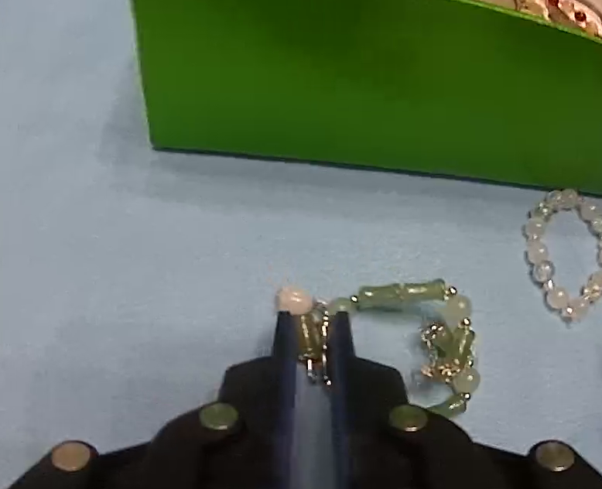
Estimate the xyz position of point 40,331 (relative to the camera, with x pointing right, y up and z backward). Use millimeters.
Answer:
(-74, -26, -120)

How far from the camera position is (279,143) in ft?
0.497

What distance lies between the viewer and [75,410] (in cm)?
11.2

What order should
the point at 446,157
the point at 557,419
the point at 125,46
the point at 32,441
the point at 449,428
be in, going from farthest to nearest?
the point at 125,46 > the point at 446,157 > the point at 557,419 > the point at 32,441 > the point at 449,428

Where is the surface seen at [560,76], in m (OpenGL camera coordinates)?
(0.077, 0.048, -0.119)

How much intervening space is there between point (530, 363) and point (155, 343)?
0.115 metres

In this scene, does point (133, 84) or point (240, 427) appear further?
point (133, 84)

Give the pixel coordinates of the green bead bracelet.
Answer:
[419, 333]

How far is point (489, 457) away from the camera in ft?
0.245

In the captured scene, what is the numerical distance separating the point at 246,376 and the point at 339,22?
0.086 meters

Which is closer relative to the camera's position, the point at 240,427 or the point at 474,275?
the point at 240,427

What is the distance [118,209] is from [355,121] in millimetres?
79

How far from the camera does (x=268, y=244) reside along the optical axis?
145 mm

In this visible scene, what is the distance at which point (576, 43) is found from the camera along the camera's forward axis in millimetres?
107

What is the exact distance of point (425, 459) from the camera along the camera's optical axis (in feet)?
0.233

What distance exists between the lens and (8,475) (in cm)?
9.9

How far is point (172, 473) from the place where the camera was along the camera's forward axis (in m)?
0.067
